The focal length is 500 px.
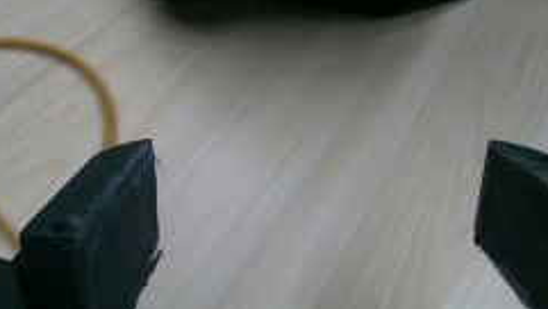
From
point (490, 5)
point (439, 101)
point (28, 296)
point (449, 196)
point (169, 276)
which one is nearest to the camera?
point (28, 296)

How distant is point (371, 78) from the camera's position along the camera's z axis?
0.264 m

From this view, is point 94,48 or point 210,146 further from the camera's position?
point 94,48

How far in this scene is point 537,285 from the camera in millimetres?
83

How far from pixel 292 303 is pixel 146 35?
0.574 feet

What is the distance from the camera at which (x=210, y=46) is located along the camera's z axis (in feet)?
0.906

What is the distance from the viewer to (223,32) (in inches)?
11.17

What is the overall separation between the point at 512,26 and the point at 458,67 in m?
0.056

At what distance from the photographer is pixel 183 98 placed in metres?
0.251

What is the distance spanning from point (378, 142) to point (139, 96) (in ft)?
0.400

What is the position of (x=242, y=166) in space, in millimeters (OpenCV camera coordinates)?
(-15, 6, 227)

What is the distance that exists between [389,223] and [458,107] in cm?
8.2

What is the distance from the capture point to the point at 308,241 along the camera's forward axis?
20.4 cm

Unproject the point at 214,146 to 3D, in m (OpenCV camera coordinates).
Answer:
(-0.028, -0.004, 0.234)

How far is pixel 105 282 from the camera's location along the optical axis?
7.6cm

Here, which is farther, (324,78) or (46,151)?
(324,78)

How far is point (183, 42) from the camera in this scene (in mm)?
278

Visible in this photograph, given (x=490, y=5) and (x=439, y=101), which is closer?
(x=439, y=101)

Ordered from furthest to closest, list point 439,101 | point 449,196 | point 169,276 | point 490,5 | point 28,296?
1. point 490,5
2. point 439,101
3. point 449,196
4. point 169,276
5. point 28,296

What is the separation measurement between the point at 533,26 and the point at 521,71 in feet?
0.150

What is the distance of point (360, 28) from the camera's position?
28.9 cm

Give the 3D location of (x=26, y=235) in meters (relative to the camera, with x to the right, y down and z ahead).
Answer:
(-0.034, 0.011, 0.067)

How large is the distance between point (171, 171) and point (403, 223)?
0.343ft
